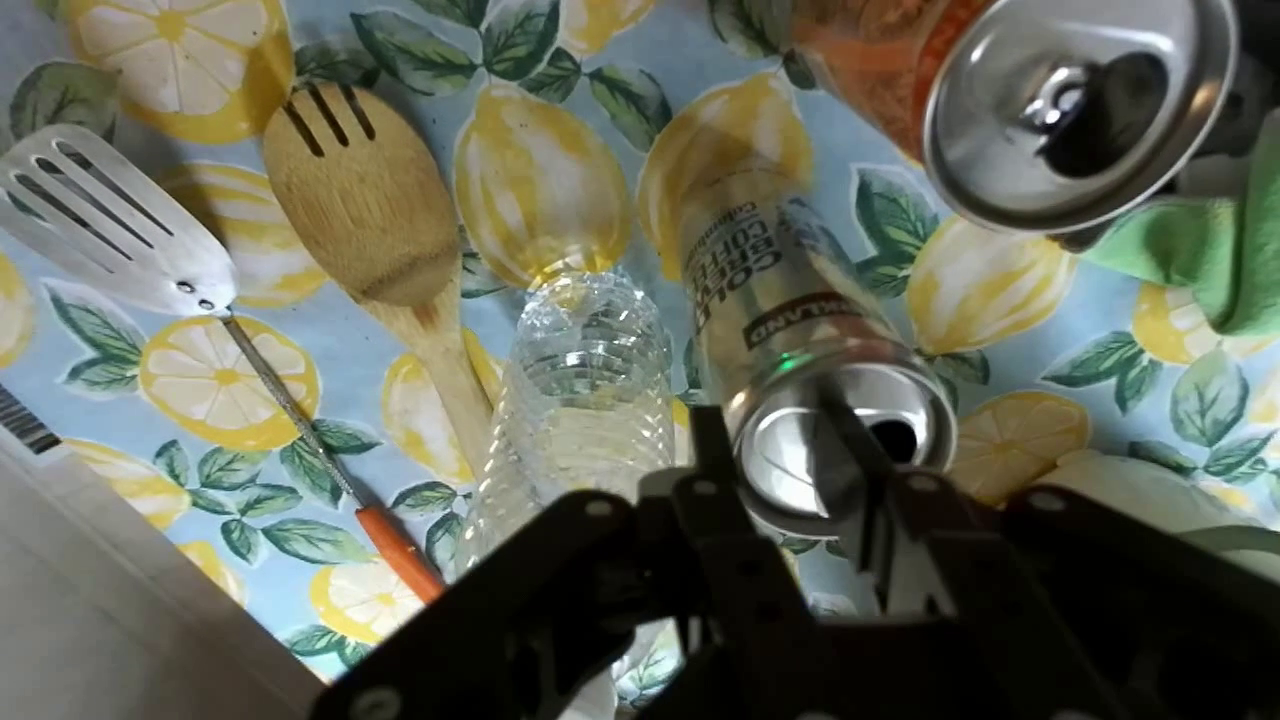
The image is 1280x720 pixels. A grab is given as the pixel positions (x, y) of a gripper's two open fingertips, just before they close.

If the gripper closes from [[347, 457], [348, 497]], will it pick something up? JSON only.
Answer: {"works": false, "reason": "slips"}

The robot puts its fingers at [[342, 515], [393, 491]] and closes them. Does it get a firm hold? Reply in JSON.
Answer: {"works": true}

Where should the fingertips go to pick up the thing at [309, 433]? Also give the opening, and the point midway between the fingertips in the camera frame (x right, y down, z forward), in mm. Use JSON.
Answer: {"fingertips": [[325, 485], [370, 470]], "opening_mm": 26, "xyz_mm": [-150, 57, 370]}

